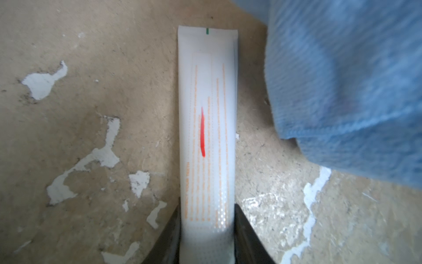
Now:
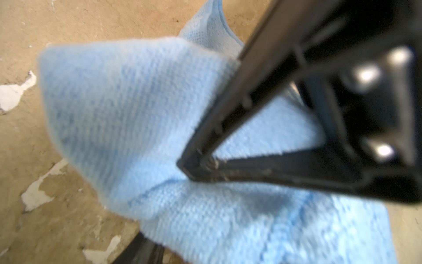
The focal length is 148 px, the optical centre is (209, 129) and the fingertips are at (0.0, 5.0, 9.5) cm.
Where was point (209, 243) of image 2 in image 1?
out of view
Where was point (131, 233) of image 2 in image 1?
[150, 241]
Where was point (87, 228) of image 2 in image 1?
[107, 230]
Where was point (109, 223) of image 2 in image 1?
[129, 228]
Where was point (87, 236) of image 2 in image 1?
[106, 238]
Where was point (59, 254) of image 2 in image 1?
[78, 253]
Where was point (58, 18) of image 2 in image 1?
[91, 7]
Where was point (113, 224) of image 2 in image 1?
[133, 229]
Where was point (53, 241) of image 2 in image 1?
[74, 239]
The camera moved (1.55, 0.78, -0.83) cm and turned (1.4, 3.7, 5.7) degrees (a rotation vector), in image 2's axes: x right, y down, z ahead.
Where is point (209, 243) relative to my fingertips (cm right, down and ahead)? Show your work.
In image 1: out of view, so can't triangulate
Depth by eye ≈ 4.9 cm
Right of the camera ≈ 0.0 cm
Down from the camera ≈ 3.6 cm
From the fingertips = (right, down, depth) - fingertips = (0.0, 3.6, 4.9) - (0.0, 5.0, 9.5) = (0.0, -1.4, -4.6) cm
If I closed now, would that point be between the fingertips? no
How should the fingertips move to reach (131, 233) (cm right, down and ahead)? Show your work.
In image 1: (150, 241)
Lens distortion: small
Without the rotation = (150, 241) rotated by (-1.4, -3.7, -5.7) degrees = (150, 256)
Parallax in y = 256 - 233 = 23 px
Pixels from centre = 256 - 129 = 127 px
Depth = (focal length × move down - pixels from centre × move ahead) / parallax = (148 × 0.78 - 127 × (-0.83)) / 23 = (115.44 - (-105.41)) / 23 = 220.85 / 23 = 9.6 cm
Right of the camera ≈ -5.1 cm
Down from the camera ≈ 6.3 cm
From the fingertips = (right, down, depth) - fingertips = (-5.1, 6.3, 9.6) - (0.0, 5.0, 9.5) = (-5.1, 1.3, 0.1) cm
If I closed now, would that point be between the fingertips? no
